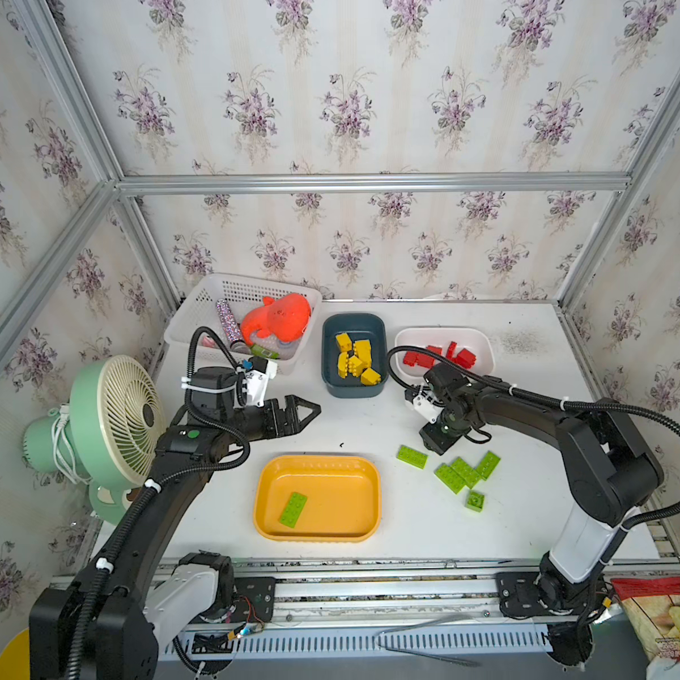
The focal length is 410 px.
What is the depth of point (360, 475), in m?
0.881
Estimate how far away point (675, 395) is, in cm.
89.1
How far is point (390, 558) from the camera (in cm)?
80.6
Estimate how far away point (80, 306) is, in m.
0.878
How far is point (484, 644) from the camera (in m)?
0.708
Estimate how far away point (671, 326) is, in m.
0.902
